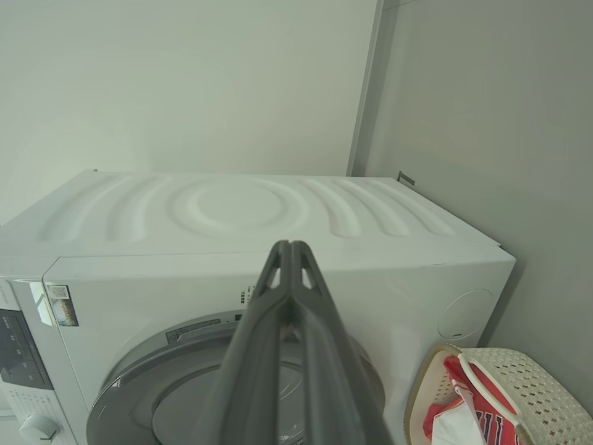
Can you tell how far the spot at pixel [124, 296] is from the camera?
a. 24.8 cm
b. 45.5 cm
a.

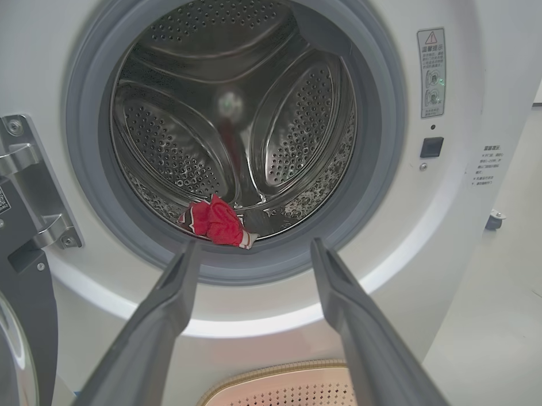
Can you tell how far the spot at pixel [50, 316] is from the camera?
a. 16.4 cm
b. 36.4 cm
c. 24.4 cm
c.

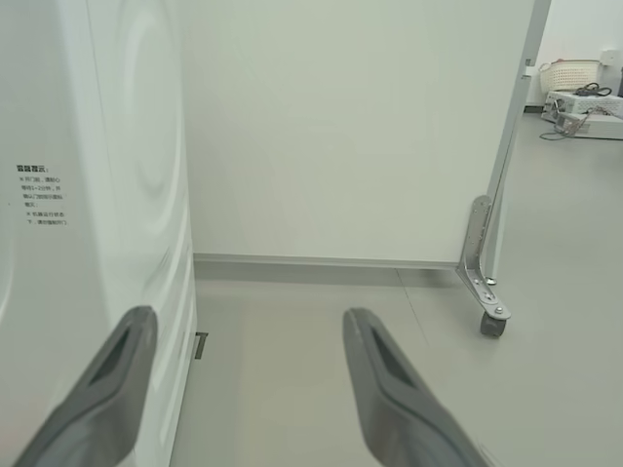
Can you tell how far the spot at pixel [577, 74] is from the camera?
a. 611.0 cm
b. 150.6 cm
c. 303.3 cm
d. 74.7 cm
c.

